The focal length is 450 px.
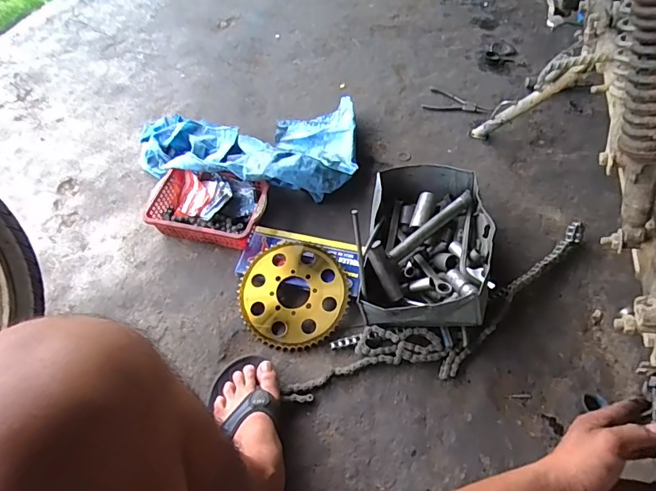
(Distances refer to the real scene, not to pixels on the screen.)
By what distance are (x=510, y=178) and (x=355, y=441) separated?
669mm

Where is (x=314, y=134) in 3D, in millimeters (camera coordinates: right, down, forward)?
(-33, -270, 1096)

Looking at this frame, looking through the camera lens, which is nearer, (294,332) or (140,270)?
(294,332)

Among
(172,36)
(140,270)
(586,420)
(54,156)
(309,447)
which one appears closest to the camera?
(586,420)

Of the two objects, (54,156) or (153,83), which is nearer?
(54,156)

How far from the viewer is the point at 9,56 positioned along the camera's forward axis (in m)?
1.287

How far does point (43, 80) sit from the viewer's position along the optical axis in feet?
4.094

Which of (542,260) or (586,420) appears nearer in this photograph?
(586,420)

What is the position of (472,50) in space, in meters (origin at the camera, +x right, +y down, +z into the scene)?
(0.420, -0.568, 1.311)

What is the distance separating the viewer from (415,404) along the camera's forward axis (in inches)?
29.31

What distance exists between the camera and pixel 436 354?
0.768 metres

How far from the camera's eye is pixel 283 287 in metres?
0.852

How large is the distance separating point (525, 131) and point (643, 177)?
682mm

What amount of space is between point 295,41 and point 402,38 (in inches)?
12.65

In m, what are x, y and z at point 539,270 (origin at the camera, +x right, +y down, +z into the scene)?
(0.403, 0.048, 0.860)

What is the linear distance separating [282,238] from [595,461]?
631 millimetres

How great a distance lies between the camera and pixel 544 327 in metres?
0.816

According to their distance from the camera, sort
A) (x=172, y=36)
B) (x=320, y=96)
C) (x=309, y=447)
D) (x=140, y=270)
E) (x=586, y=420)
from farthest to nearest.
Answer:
1. (x=172, y=36)
2. (x=320, y=96)
3. (x=140, y=270)
4. (x=309, y=447)
5. (x=586, y=420)

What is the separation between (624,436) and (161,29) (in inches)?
60.24

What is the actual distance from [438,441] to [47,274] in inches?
31.47

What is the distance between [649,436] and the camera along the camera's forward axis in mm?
432

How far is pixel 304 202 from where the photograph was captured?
101.3cm

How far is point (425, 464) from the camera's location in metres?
0.692
